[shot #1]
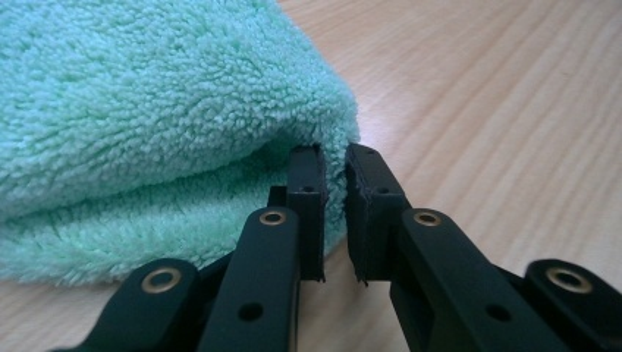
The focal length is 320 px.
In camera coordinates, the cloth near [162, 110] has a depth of 76mm.
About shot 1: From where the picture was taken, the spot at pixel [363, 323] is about 97mm away.
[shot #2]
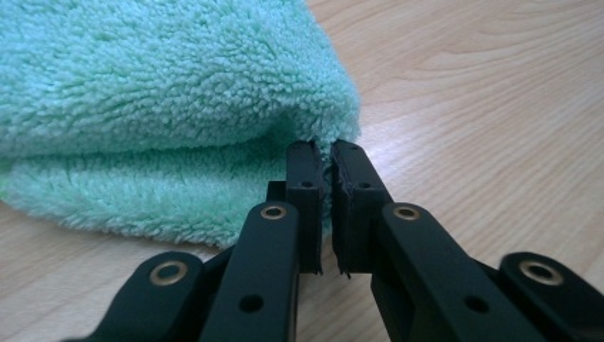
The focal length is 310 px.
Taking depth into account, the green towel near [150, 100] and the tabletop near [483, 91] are 144mm apart.
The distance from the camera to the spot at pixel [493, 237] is 115mm.
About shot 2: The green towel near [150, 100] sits 77mm from the camera.
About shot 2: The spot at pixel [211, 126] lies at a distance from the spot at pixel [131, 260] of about 49mm.
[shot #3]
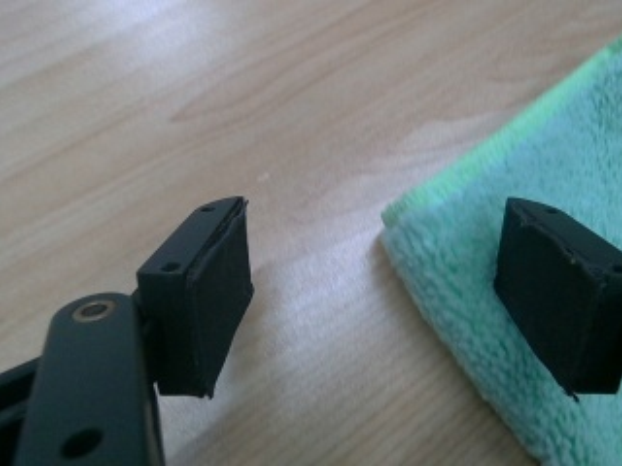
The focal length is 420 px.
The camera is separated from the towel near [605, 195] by 115mm.
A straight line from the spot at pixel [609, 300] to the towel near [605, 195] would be 65mm long.
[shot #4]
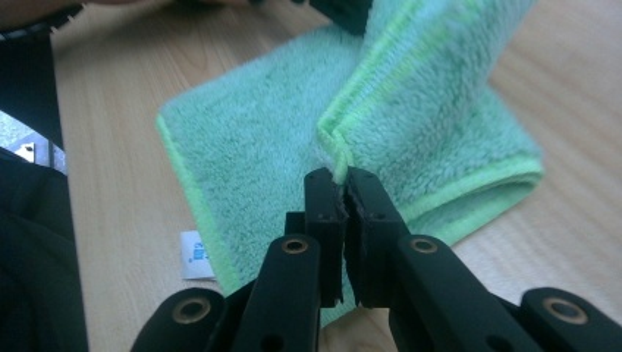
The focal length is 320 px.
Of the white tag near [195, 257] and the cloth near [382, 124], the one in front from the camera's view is the cloth.
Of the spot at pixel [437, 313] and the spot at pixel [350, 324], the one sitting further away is the spot at pixel [350, 324].
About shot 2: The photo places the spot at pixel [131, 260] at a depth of 93mm.
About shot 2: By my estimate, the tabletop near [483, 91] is 147mm from the camera.
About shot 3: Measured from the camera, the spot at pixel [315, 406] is 108mm away.
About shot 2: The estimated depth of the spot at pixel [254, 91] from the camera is 81mm.
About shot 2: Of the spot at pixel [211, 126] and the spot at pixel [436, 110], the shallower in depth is the spot at pixel [211, 126].
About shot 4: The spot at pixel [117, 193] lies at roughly 167mm from the camera.
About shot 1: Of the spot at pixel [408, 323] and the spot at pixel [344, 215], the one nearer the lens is the spot at pixel [408, 323].
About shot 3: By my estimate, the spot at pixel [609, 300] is 66mm from the camera.
